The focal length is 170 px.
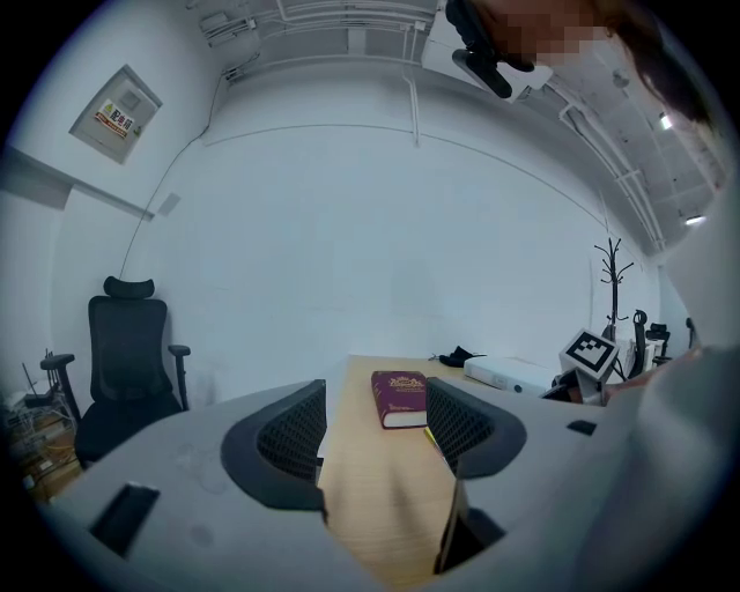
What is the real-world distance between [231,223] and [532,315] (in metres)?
1.90

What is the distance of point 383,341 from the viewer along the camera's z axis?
823 millimetres

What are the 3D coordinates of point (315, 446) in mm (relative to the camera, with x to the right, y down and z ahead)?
(-30, 80, 72)

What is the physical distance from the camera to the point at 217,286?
76.9 cm

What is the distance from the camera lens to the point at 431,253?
0.85m

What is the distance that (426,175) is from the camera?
0.87 m

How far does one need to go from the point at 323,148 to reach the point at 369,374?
1205mm

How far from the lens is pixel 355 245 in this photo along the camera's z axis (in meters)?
0.83

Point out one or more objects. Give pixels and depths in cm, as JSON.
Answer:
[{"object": "maroon book", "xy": [398, 397], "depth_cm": 36.6}]

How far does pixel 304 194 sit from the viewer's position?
81.7cm

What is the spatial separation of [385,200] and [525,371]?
96.4cm

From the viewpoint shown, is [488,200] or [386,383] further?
[488,200]

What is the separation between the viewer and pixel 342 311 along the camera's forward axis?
0.81 meters

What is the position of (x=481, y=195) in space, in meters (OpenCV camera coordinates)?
(0.666, -0.609, 0.891)

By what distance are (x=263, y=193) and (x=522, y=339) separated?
176.2 centimetres

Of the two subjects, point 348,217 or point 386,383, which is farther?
point 348,217

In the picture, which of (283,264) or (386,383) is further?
(283,264)

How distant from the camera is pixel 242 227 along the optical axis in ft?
2.59
